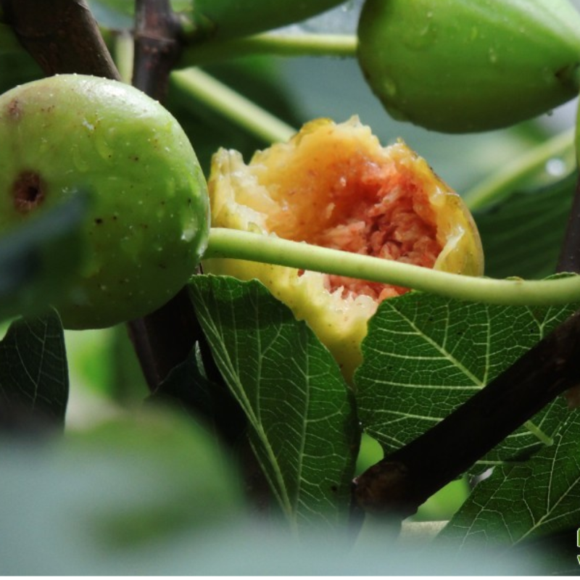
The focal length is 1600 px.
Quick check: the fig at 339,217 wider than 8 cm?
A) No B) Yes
A)
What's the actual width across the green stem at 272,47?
0.4 cm
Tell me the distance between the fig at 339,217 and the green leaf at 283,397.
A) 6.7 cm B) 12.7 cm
A)
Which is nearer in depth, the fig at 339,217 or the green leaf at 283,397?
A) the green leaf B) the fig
A)
